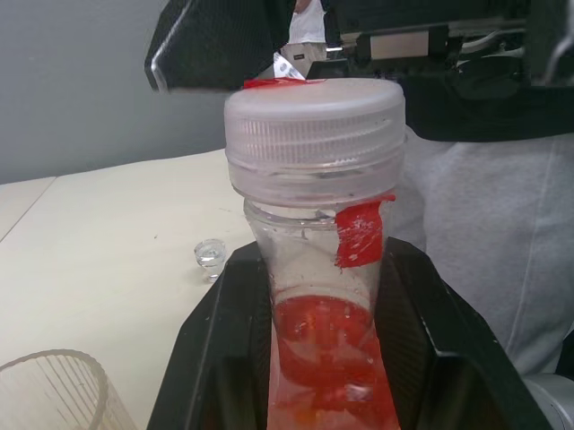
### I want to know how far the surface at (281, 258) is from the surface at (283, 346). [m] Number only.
0.024

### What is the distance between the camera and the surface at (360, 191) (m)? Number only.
0.062

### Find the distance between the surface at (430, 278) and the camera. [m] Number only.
0.068

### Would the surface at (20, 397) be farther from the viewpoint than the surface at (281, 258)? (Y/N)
Y.

